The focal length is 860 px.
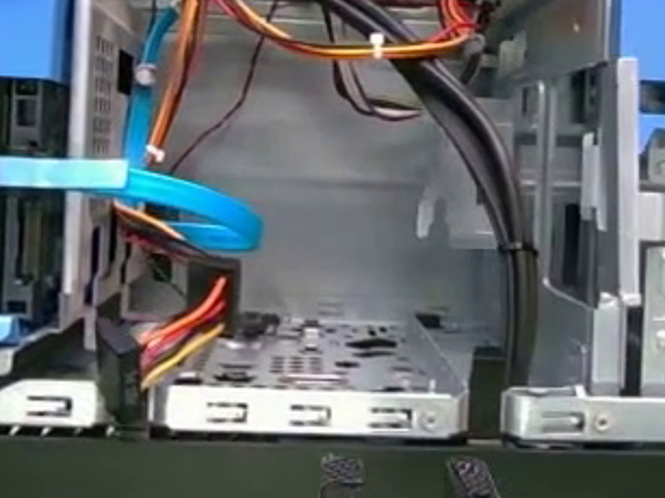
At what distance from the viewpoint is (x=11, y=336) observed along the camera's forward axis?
0.780ft

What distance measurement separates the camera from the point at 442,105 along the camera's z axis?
29.3 centimetres

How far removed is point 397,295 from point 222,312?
163 mm

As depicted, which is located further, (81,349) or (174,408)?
(81,349)

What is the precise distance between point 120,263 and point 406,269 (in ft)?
0.450

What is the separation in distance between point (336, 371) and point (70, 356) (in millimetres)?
91

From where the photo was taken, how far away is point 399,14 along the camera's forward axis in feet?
1.210

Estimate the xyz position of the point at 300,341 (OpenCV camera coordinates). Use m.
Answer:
(-0.013, 0.036, 0.353)

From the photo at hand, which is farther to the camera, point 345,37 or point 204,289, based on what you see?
point 345,37

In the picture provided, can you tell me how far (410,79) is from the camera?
0.991ft

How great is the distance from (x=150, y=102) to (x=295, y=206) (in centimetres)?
9.8

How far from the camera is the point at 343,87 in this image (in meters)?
0.336

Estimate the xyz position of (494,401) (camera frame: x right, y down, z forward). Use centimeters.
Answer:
(4.4, 4.1, 23.7)

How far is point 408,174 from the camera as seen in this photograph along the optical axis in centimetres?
39.8

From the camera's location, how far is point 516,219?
0.870ft

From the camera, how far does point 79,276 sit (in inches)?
10.07

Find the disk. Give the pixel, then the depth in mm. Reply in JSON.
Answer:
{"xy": [18, 59], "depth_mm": 233}

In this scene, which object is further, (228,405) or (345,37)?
(345,37)
